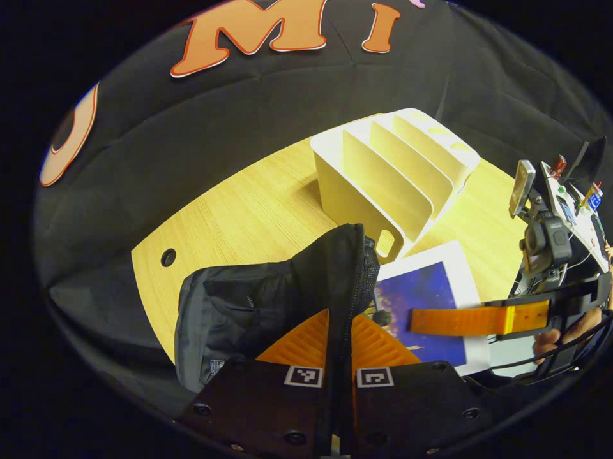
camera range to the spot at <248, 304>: 0.310 m.
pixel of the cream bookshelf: <396, 172>
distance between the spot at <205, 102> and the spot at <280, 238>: 0.401 m.
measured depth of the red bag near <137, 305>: Not in frame.
